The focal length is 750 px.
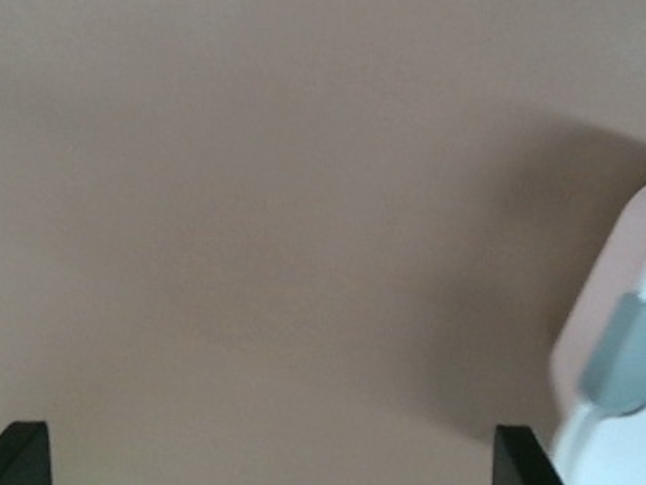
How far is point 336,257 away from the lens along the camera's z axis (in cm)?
56.5

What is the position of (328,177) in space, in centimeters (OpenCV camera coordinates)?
(0.4, -4.8, 54.7)

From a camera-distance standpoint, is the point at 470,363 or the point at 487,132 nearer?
the point at 487,132

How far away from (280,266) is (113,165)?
0.478 feet

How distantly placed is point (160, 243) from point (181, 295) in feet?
0.14

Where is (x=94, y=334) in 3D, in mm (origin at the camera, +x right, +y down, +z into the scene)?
(-181, 72, 601)

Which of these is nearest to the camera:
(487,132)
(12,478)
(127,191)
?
(12,478)

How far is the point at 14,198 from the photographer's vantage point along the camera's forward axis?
0.57 m

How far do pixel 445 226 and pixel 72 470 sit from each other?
14.60 inches

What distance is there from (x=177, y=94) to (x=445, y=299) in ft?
0.82

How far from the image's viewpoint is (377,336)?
1.907 ft

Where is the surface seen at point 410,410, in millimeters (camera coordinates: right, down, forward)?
(68, 129, 598)

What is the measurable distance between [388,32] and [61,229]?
0.29 m

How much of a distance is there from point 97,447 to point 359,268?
0.27 metres

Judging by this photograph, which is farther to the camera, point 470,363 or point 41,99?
point 470,363

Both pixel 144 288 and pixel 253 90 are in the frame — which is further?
pixel 144 288

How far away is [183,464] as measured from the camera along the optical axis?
2.066ft

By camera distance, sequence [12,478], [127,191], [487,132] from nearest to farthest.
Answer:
[12,478] < [487,132] < [127,191]

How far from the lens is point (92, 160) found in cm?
55.7

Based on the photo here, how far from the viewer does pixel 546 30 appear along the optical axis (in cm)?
50.4

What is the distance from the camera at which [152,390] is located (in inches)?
24.08

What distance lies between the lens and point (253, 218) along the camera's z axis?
56.1cm

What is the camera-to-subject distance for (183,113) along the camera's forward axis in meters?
0.54
